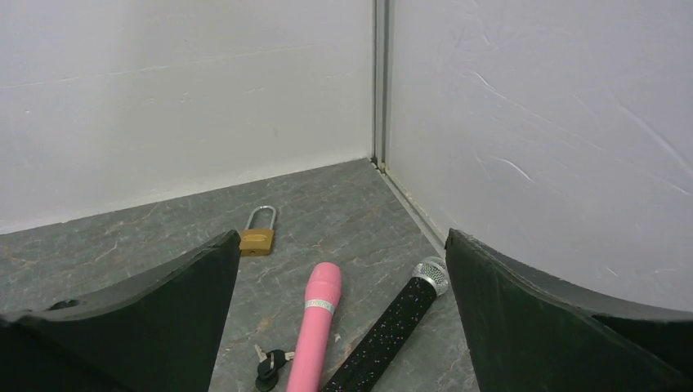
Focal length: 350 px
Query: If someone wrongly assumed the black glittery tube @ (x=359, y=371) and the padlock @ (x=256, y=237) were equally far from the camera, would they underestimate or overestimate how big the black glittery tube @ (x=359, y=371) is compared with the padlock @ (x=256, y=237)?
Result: overestimate
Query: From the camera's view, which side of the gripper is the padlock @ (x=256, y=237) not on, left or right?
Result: right
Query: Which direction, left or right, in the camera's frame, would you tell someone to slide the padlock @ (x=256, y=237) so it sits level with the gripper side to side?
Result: right
